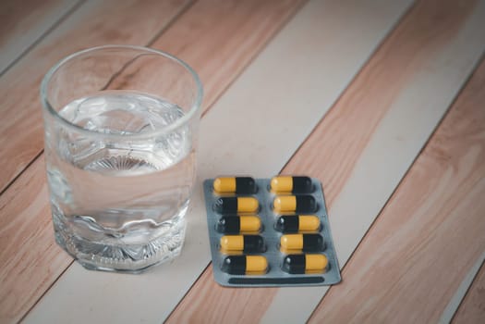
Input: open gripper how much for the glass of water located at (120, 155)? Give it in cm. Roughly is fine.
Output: My estimate is 7 centimeters.
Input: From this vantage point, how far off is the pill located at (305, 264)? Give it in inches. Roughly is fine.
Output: Approximately 21 inches.
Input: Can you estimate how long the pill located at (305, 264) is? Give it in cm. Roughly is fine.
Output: I make the pill located at (305, 264) about 2 centimeters.
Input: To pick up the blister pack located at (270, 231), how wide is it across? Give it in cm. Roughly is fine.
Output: Somewhere near 6 centimeters.
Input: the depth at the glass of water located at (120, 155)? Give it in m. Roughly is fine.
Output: 0.52 meters from the camera.
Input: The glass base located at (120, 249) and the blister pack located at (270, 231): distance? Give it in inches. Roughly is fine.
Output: Best guess: 3 inches.
